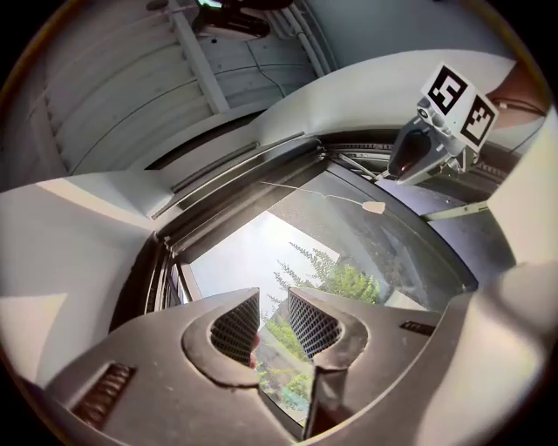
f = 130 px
**what depth is the slim bar at column 216, row 166 at
Give it in cm. No need to be exact.**
86 cm

**Depth reading at the spot at column 289, row 185, in cm? No need to be exact.**
45 cm

**Is the camera more than 50 cm away from the spot at column 167, row 284? Yes or no?**
no

**Find the real distance, not the image one, between the slim bar at column 216, row 166 and the spot at column 357, row 125. Give it in cm. No need to be exact.**
88 cm

**Guess how far the spot at column 336, row 177 is from the lens. Give it in cm. No need to be exact.**
51 cm

**Are the camera and the spot at column 235, row 167 separated by more than 20 cm? Yes or no?**
yes

